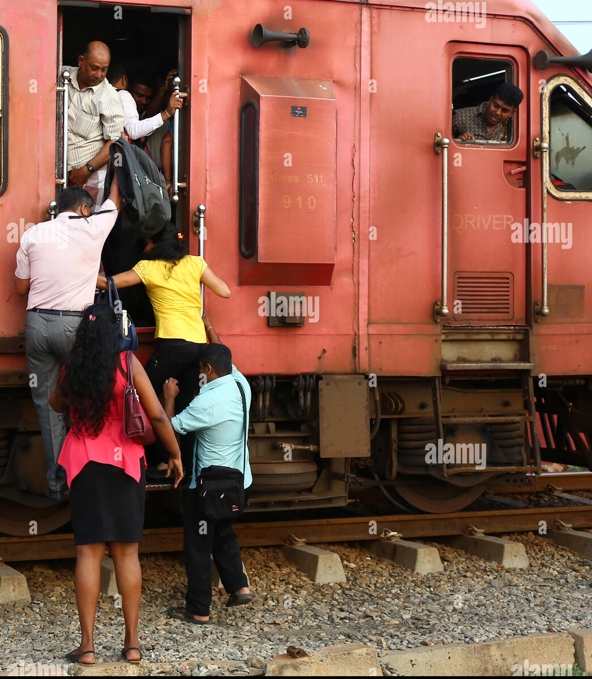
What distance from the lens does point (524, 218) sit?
507 inches

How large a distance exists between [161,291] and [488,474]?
144 inches

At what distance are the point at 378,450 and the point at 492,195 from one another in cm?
211

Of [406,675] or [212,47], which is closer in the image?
[406,675]

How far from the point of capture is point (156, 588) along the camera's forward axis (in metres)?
11.6

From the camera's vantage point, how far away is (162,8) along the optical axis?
11280mm

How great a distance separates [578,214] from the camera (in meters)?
13.0

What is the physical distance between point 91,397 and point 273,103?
10.7 ft

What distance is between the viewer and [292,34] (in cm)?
1157

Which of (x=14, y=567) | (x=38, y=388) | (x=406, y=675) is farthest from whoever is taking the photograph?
(x=14, y=567)

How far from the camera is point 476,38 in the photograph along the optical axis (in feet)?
41.2

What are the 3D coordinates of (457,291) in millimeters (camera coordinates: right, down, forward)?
(1086, -323, 12644)

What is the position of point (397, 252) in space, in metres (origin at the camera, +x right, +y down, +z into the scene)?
(0.67, -0.57, 12.31)

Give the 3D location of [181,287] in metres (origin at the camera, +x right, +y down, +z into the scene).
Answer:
(-0.67, -0.31, 11.05)

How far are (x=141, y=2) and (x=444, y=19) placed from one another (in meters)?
2.29

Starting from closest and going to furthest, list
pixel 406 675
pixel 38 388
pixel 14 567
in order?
pixel 406 675 → pixel 38 388 → pixel 14 567

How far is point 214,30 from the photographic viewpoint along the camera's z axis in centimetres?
1150

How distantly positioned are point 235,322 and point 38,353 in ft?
5.53

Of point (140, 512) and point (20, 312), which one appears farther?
point (20, 312)

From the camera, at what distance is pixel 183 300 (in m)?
11.1

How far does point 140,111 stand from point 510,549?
155 inches

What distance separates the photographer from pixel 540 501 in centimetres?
1604

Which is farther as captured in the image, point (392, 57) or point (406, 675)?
point (392, 57)
